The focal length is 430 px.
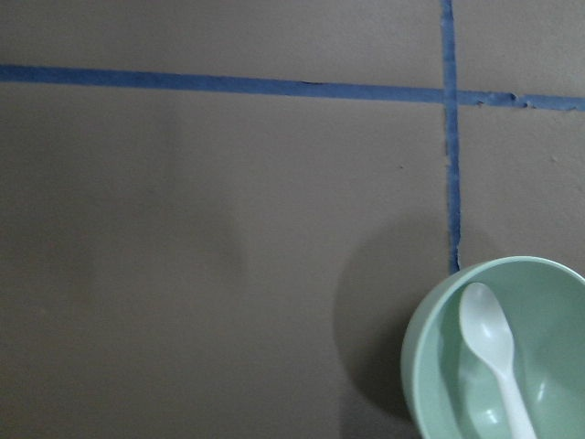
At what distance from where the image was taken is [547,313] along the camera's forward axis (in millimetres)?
269

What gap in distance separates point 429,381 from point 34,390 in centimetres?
23.3

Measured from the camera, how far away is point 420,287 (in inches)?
11.12

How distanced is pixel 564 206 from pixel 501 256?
2.44 inches

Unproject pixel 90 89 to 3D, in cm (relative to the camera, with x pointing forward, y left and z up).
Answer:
(25.2, 12.0, 7.9)

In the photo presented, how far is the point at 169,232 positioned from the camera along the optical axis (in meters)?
0.26

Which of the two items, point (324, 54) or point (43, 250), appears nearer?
point (43, 250)

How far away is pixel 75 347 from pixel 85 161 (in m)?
0.11

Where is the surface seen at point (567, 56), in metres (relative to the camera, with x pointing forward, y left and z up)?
(0.307, -0.199, 0.120)

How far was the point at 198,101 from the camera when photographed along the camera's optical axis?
26.2 cm

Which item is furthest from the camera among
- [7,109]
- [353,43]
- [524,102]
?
[524,102]

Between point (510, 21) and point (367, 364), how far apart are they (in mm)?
258

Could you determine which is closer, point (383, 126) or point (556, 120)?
point (383, 126)

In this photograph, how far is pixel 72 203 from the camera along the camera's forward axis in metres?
0.25

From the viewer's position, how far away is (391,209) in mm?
281

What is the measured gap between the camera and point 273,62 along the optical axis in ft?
0.89

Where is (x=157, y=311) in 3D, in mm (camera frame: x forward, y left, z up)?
(255, 81, -54)

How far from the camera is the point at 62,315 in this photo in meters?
0.25

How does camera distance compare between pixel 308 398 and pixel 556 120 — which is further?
pixel 556 120

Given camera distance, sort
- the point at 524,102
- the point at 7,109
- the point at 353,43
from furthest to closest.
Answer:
the point at 524,102, the point at 353,43, the point at 7,109

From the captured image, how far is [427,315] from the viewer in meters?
0.23

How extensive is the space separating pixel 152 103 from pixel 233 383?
0.18 m

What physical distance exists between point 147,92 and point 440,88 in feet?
0.63
